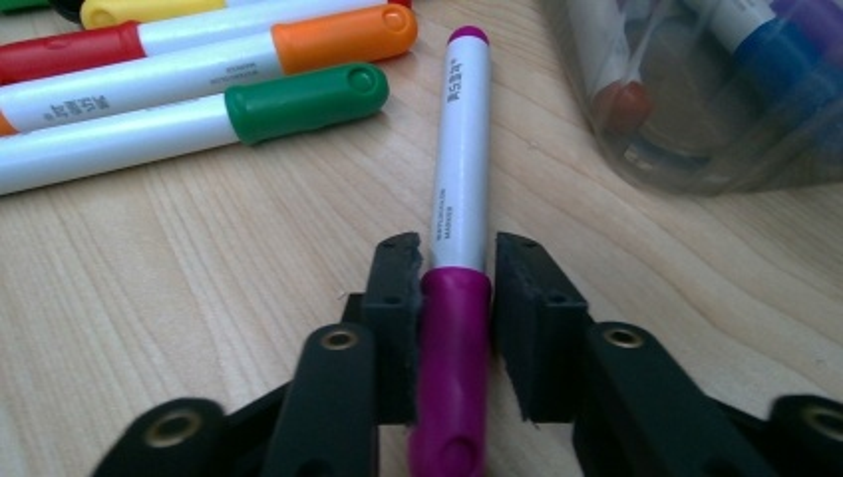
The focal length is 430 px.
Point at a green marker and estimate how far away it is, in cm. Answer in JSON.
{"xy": [261, 112], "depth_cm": 12.6}
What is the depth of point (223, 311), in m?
0.111
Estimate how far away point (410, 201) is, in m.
0.127
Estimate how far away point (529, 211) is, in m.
0.125
